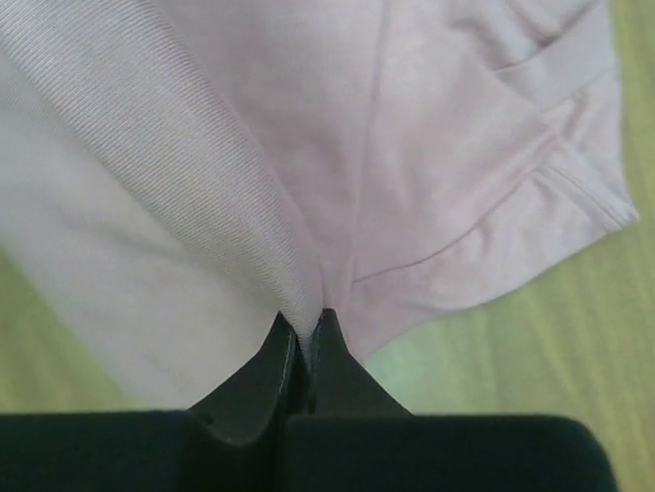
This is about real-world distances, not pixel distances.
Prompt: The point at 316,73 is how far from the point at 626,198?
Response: 150 millimeters

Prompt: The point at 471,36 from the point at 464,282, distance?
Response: 107 millimeters

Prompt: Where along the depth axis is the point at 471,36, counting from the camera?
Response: 221 millimeters

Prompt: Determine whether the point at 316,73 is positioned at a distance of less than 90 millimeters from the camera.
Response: No

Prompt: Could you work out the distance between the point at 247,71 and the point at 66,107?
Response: 120 millimeters

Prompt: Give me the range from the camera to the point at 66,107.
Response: 109 millimeters

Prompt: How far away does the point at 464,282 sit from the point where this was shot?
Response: 234 millimeters

